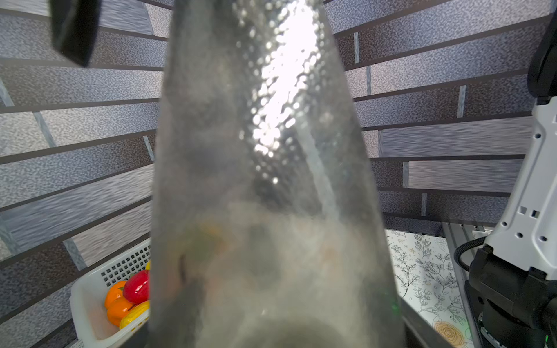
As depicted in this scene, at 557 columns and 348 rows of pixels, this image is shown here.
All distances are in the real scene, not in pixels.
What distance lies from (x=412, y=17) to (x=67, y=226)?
3.051 ft

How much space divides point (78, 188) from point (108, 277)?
0.214 metres

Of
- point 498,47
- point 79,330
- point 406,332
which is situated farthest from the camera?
point 498,47

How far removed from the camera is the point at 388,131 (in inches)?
22.36

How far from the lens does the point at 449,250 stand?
477mm

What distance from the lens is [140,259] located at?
53.4 centimetres

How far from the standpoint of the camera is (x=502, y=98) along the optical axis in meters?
0.438

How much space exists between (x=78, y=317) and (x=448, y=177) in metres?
0.870

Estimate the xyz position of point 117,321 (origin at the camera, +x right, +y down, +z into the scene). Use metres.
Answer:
(-0.340, 0.288, 0.404)

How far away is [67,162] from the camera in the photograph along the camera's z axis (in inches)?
17.62

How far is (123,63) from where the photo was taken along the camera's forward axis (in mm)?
536

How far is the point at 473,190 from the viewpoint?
513 mm

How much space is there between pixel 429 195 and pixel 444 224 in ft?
0.285

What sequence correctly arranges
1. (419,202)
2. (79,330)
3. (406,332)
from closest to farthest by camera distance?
(406,332) < (79,330) < (419,202)

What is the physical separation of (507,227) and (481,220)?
1.230 ft

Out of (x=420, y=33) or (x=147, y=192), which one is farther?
(x=147, y=192)

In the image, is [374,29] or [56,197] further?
[374,29]

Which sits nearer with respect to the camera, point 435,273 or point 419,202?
point 435,273

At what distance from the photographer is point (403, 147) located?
56.2 cm

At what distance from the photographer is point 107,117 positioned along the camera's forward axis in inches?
20.05

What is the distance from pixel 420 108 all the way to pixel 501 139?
18.3cm

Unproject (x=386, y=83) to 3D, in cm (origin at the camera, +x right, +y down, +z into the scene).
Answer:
(28.6, -22.9, 53.6)

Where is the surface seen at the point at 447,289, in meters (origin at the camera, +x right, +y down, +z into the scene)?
(0.330, 0.218, 0.388)
